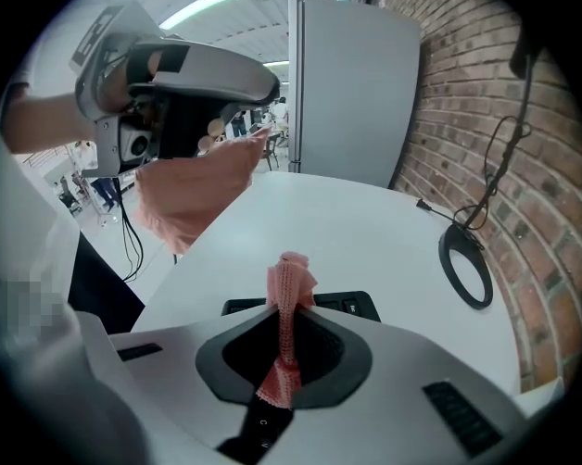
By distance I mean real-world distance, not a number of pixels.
* **spatial distance point column 237, row 237 to point column 344, row 225:** 17 centimetres
* **straight-line distance point column 179, row 204 to point column 292, row 163:** 55 centimetres
* **point column 394, row 286 to point column 177, row 242 dist:** 67 centimetres
* **foreground pick, point column 237, row 237 vs point column 292, row 163:** point column 237, row 237
* **point column 339, row 183 depth:** 35 centimetres
* **point column 344, row 225 depth from viewpoint:** 22 centimetres
